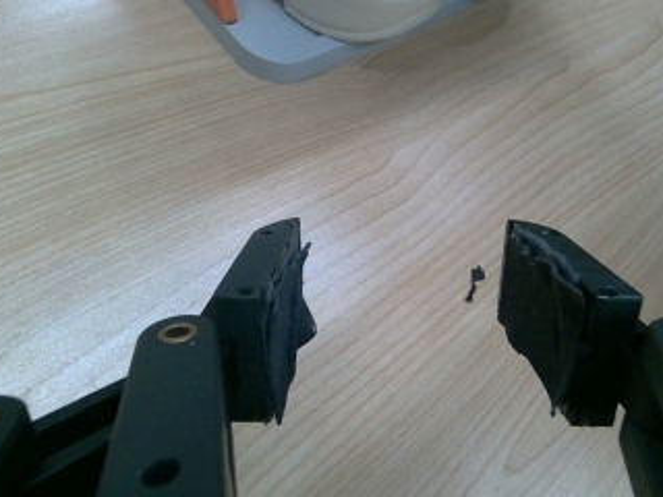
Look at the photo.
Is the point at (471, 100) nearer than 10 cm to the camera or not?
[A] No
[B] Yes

A

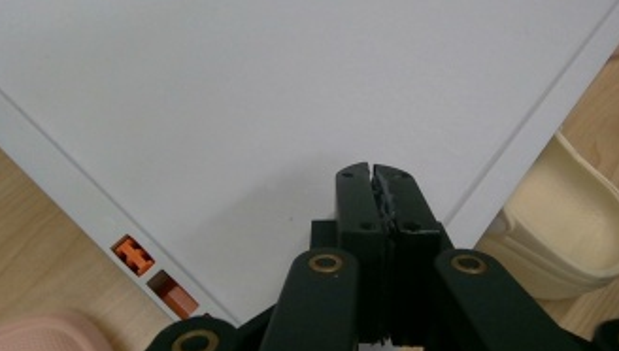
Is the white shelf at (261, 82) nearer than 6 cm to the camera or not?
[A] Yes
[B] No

B

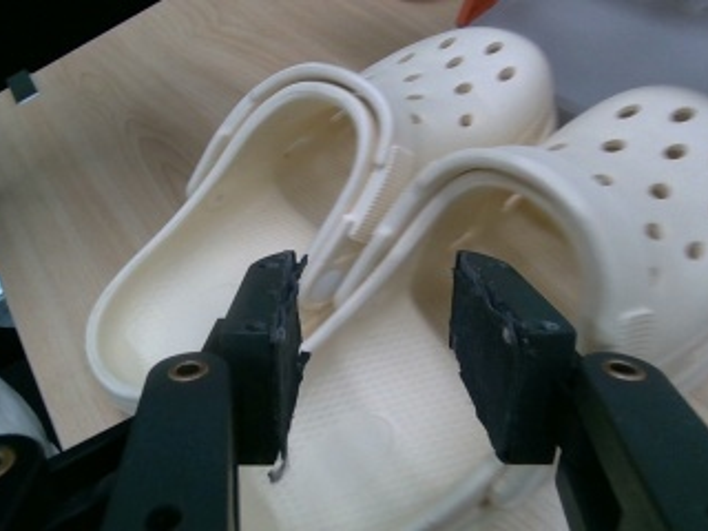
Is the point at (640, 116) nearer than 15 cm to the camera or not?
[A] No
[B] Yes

A

